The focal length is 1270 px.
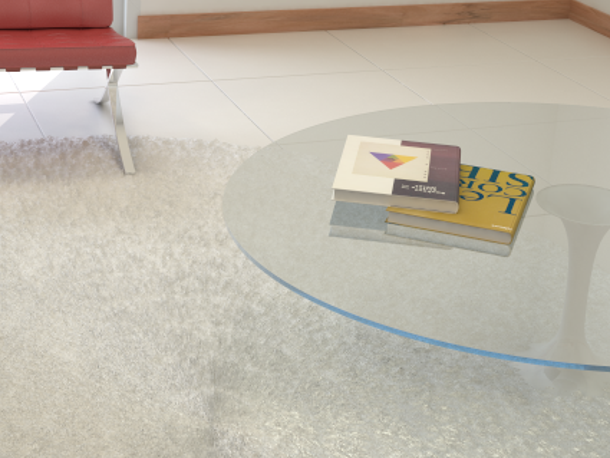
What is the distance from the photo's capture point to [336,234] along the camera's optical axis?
8.21ft

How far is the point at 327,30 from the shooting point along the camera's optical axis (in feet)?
17.7

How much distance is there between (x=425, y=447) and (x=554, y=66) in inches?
112

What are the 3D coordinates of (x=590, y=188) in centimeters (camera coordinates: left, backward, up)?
(-63, -280, 9)

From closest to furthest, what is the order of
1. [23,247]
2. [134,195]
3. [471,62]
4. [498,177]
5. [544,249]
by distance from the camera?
[544,249], [498,177], [23,247], [134,195], [471,62]

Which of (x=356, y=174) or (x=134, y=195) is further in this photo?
(x=134, y=195)

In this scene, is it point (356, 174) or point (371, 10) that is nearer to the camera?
point (356, 174)

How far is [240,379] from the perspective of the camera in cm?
276

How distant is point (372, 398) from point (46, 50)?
4.76 feet

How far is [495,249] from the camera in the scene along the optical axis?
2.49 meters

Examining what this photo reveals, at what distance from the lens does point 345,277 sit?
91.9 inches

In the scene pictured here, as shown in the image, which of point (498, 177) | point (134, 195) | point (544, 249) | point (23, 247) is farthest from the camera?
point (134, 195)

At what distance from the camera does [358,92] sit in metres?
4.63

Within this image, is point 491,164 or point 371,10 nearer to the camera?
point 491,164

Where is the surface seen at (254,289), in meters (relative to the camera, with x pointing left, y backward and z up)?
(0.12, -3.15, -0.14)

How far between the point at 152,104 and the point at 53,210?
0.98 metres

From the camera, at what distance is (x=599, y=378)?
9.32 ft

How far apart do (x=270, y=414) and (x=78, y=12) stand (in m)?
1.81

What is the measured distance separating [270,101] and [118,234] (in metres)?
1.26

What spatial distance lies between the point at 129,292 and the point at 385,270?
3.02ft

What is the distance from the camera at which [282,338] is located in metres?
2.92

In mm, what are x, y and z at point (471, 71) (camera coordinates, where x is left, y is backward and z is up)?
(-656, -4970, 617)

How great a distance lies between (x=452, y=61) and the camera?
16.7 feet
